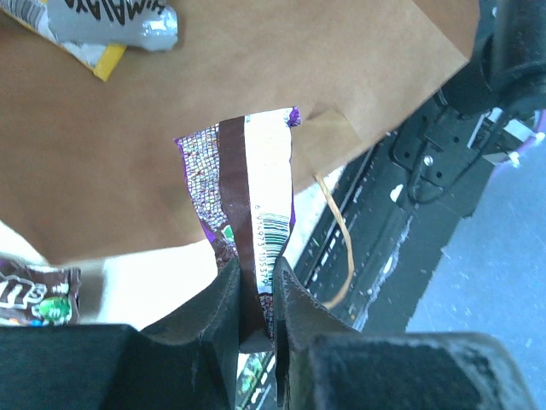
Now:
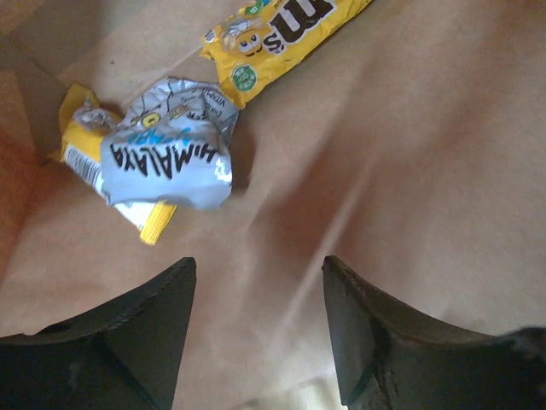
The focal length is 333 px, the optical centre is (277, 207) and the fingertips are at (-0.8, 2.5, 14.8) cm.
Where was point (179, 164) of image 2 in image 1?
[132, 13]
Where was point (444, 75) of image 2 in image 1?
out of view
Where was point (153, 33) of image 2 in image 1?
out of view
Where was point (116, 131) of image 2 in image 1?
out of view
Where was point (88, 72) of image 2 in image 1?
out of view
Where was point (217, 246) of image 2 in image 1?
[162, 85]
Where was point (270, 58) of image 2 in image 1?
out of view
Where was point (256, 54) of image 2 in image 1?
out of view
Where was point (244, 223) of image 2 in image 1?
[182, 69]
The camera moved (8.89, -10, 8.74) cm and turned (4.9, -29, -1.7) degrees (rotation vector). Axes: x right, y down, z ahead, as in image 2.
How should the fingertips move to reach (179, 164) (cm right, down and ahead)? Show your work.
Match in image 1: (132, 13)
Lens distortion: small
Without the rotation = (132, 13) rotated by (-4.9, 29, 1.7) degrees = (316, 61)
Disparity in x = 316 - 179 = 137 px
Pixels from centre = 316 - 277 = 39 px
Depth = (focal length × move right - pixels from centre × move ahead) / disparity = (333 × 8.89 - 39 × 8.74) / 137 = (2960.37 - 340.86) / 137 = 2619.51 / 137 = 19.1 cm
Right of the camera = (x - centre x) × depth / focal length = (179 - 277) × 19.1 / 333 = -5.6 cm
Down from the camera = (y - centre y) × depth / focal length = (164 - 207) × 19.1 / 333 = -2.5 cm
From the fingertips = (right, down, depth) - fingertips = (-5.6, -2.5, 19.1) - (-0.8, 2.5, 14.8) = (-4.8, -5.0, 4.3) cm
Between the fingers? no
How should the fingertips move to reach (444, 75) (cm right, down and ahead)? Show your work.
Match in image 1: out of view, so can't triangulate
Depth ≈ 17.6 cm
Right of the camera = (x - centre x) × depth / focal length = (444 - 277) × 17.6 / 333 = 8.8 cm
Down from the camera = (y - centre y) × depth / focal length = (75 - 207) × 17.6 / 333 = -7.0 cm
From the fingertips = (right, down, depth) - fingertips = (8.8, -7.0, 17.6) - (-0.8, 2.5, 14.8) = (9.6, -9.5, 2.8) cm
Between the fingers? no
